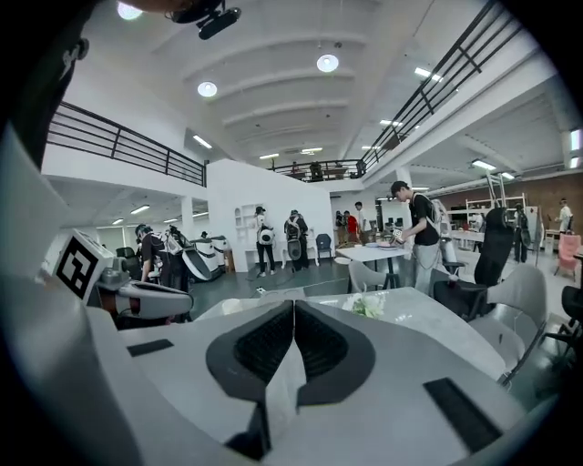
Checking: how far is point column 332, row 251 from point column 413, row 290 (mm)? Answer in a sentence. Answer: Between point column 332, row 251 and point column 413, row 290, the distance is 3262 mm.
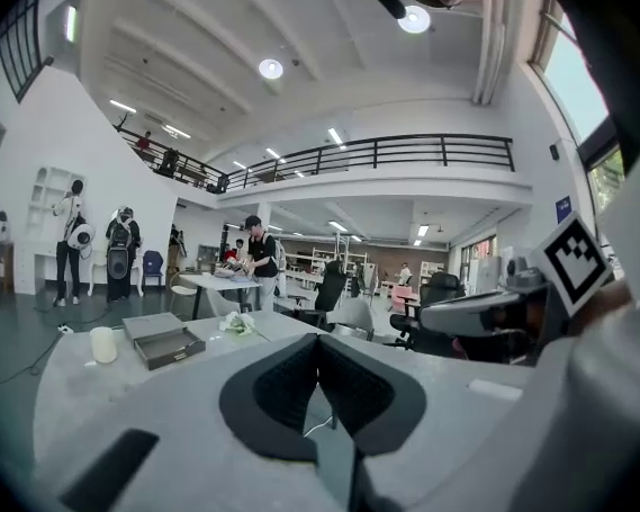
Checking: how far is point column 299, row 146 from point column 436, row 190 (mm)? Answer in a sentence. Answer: Between point column 299, row 146 and point column 436, row 190, the distance is 5904 mm.
